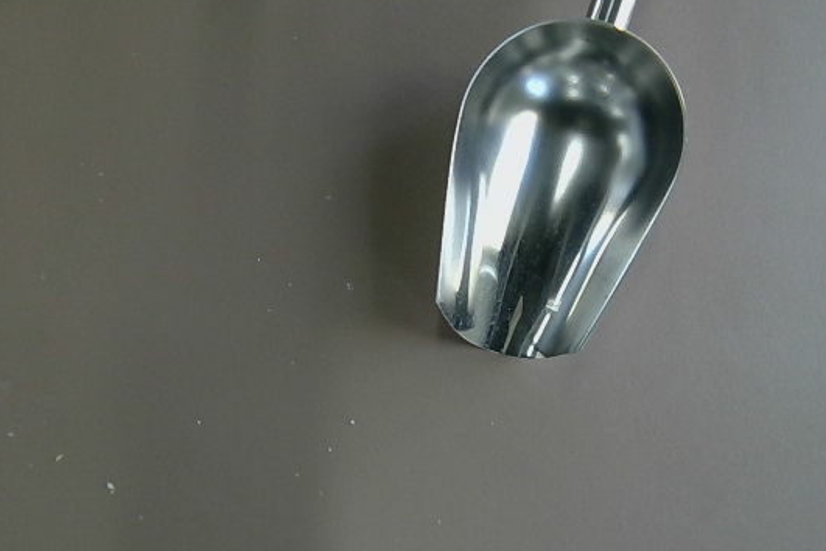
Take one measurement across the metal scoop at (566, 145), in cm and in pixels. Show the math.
Actual span: about 9.5 cm
Edge pixels: (457, 129), (678, 162)
Span in the image = sqrt((678 - 457)^2 + (162 - 129)^2) = 223 px
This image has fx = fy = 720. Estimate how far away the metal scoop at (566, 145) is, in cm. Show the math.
Distance from the camera = focal length * actual span / span in the image = 720 * 9.5 / 223 = 30.7 cm
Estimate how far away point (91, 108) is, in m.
0.334
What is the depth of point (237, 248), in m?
0.335
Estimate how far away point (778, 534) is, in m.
0.342
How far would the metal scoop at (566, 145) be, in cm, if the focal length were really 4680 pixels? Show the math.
Distance from the camera = focal length * actual span / span in the image = 4680 * 9.5 / 223 = 199.4 cm
